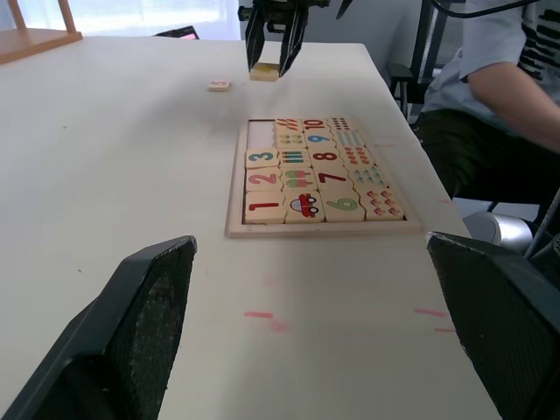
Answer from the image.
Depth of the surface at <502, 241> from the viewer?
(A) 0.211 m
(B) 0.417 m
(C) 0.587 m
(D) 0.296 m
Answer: B
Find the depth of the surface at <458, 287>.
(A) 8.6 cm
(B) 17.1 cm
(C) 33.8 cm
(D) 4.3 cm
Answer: A
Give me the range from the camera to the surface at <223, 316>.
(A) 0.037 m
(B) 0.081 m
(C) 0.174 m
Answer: C
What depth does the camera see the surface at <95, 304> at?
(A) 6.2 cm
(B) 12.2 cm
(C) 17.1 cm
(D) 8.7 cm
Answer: A
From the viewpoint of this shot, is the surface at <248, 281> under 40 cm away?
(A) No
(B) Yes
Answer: B
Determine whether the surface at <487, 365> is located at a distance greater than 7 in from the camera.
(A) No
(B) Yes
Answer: A
